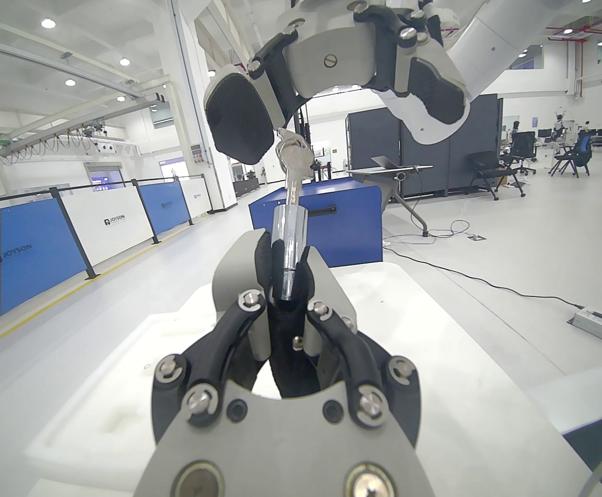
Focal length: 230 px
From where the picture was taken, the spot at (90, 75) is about 438.5 cm away.
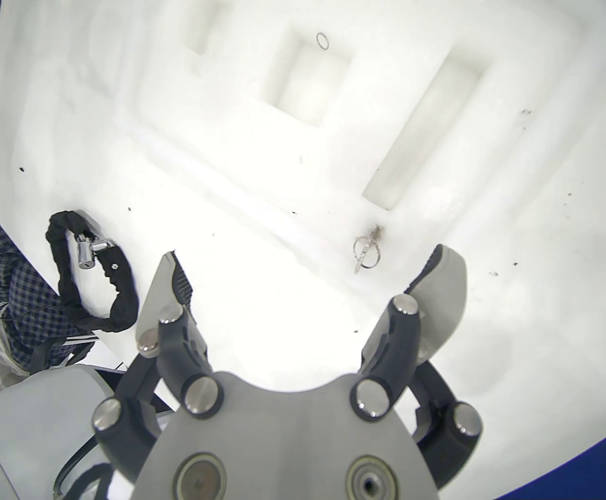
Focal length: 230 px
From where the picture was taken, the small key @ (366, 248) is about 15.3 cm away.
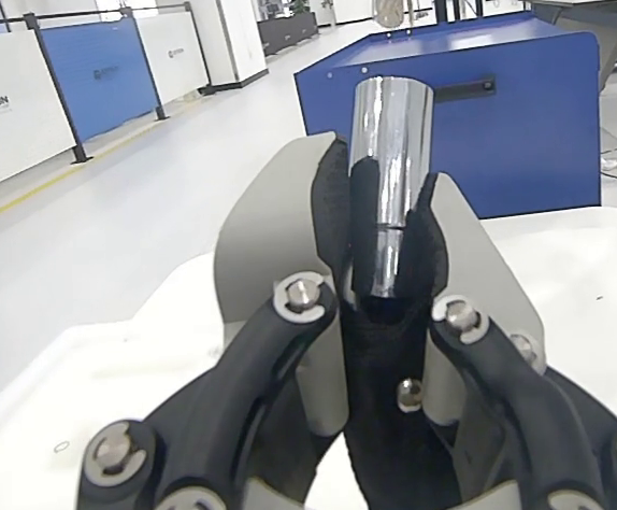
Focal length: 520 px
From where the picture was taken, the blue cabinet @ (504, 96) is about 62.8 cm away.
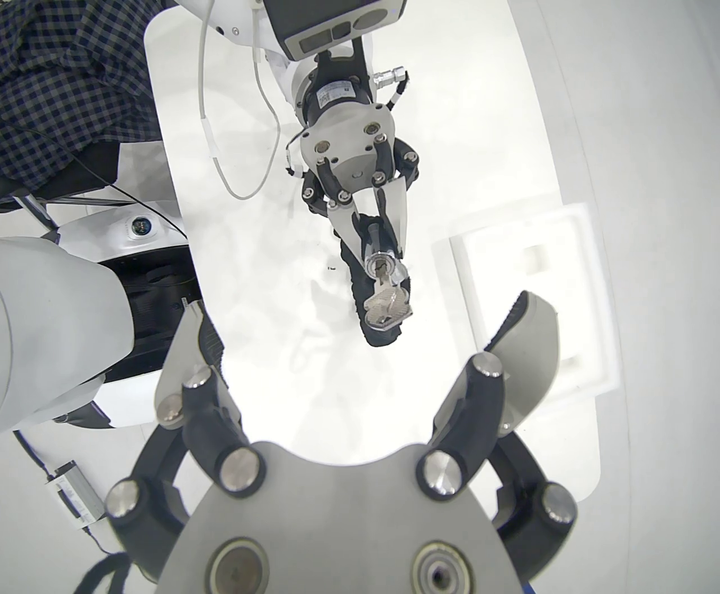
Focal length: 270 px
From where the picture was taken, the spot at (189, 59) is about 39.9 cm away.
